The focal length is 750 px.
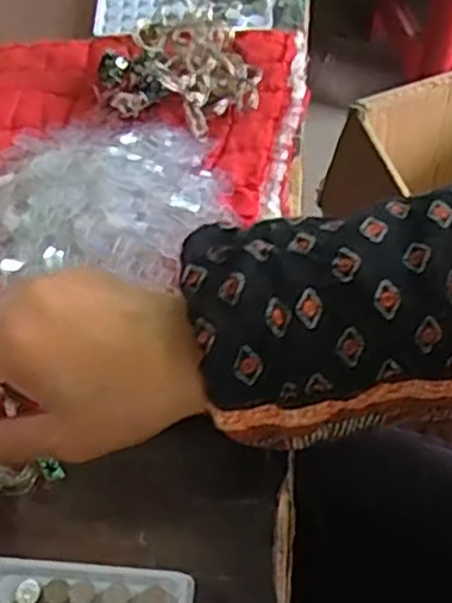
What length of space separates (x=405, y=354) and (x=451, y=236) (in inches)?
2.10

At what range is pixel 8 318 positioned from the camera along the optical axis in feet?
0.98

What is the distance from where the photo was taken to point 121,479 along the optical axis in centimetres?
38.2

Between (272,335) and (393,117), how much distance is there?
0.63m

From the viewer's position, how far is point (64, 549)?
1.159 feet

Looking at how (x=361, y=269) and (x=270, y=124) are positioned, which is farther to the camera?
(x=270, y=124)

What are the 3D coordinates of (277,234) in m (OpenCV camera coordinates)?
(0.022, -0.028, 0.317)

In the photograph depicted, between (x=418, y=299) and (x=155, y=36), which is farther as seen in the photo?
(x=155, y=36)

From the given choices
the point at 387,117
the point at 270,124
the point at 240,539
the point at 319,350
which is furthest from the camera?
the point at 387,117

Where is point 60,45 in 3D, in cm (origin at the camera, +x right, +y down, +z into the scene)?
(-11.8, -18.2, 55.5)

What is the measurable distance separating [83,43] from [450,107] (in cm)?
46.7

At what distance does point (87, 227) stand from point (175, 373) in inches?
6.54

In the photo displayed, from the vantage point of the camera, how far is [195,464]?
0.38 m

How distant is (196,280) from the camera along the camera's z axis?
0.31 meters

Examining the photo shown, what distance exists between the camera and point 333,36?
5.375 ft

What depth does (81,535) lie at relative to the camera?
359 mm

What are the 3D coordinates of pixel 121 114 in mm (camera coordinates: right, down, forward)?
(-69, -123, 511)

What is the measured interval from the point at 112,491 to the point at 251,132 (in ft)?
0.81

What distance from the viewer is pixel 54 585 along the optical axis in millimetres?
325

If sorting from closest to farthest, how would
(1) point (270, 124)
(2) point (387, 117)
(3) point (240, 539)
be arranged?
(3) point (240, 539) < (1) point (270, 124) < (2) point (387, 117)

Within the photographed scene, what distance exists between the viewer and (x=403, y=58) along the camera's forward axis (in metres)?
1.63

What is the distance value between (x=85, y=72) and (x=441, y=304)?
34.6cm

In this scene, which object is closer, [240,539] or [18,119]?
[240,539]
